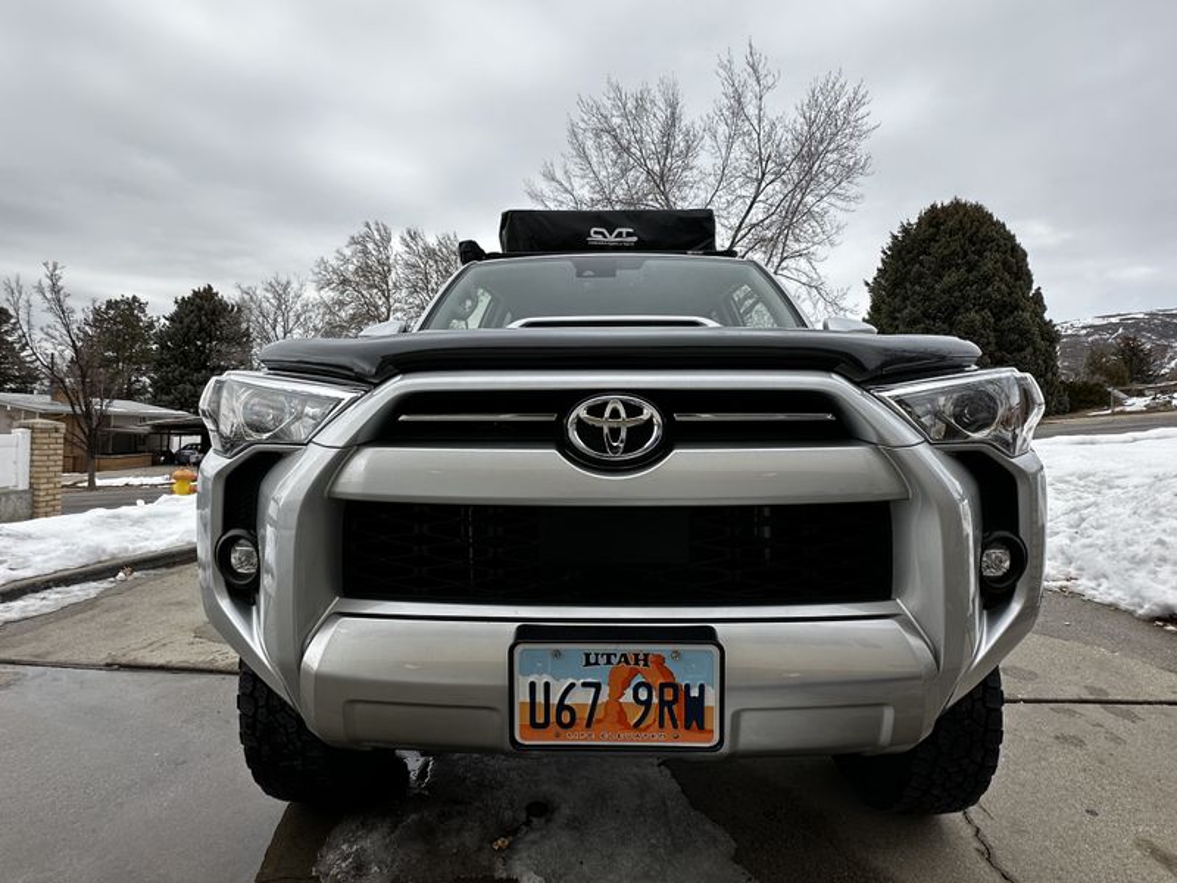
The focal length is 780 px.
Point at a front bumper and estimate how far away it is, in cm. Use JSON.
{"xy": [764, 643], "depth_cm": 136.2}
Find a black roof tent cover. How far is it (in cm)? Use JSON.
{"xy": [608, 231], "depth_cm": 413.4}
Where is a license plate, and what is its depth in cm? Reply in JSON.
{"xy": [617, 695], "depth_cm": 138.9}
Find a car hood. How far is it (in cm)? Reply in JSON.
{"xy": [626, 352], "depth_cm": 145.9}
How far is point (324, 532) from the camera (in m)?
1.43
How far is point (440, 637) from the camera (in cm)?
137.5
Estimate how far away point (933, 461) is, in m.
1.41
